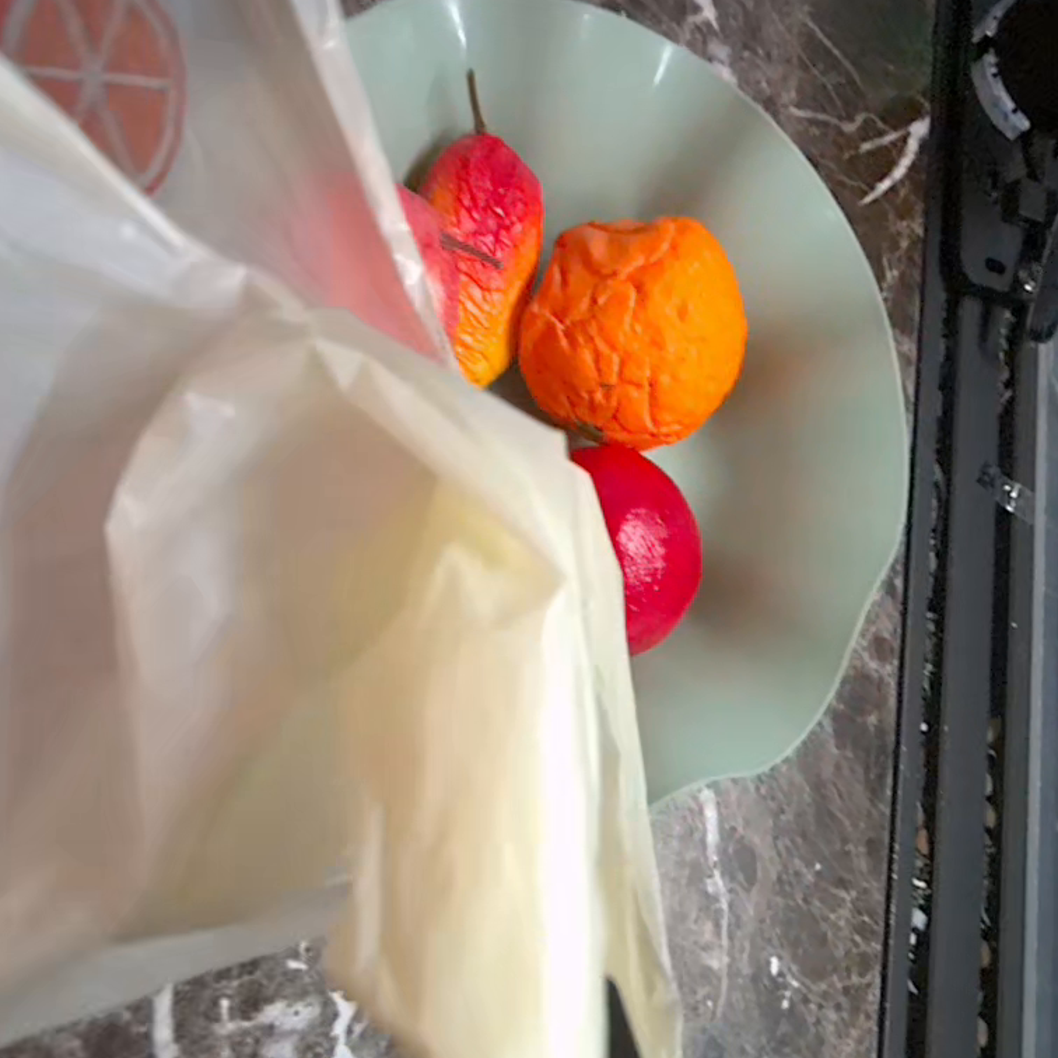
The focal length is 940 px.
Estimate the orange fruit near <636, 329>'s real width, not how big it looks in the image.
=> That'd be about 6.7 cm.
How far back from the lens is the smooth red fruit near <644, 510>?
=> It's roughly 26.3 cm from the lens.
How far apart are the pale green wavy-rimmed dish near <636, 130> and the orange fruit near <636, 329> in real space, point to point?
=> Roughly 7.6 cm in a straight line.
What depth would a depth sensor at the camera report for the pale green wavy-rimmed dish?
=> Looks like 30.4 cm.
